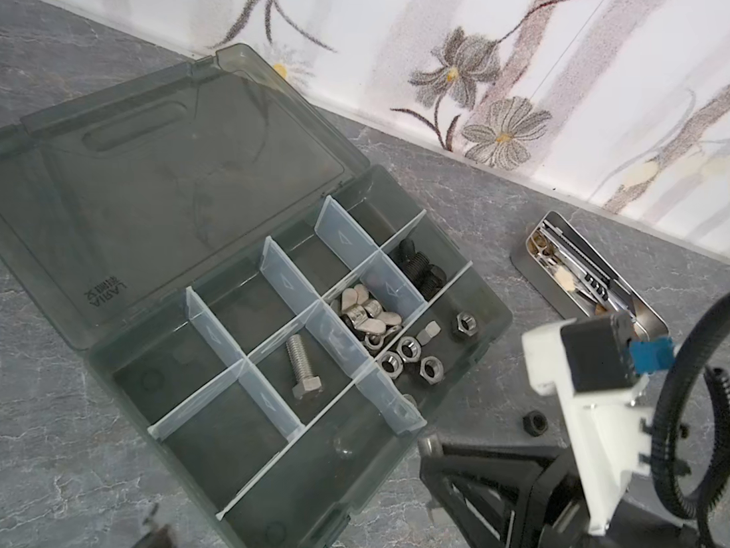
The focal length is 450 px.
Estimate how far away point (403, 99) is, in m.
0.537
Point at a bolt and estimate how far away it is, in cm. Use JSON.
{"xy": [308, 386], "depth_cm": 35.3}
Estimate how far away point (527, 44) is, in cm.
47.6
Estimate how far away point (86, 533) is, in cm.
29.0
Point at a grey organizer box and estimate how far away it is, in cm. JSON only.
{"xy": [184, 214], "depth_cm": 39.5}
